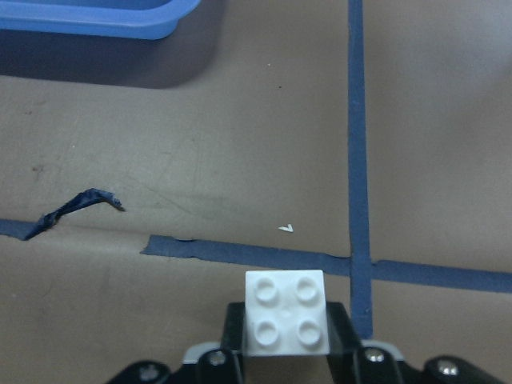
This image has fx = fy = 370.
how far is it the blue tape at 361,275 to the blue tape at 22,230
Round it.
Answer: 0.17 m
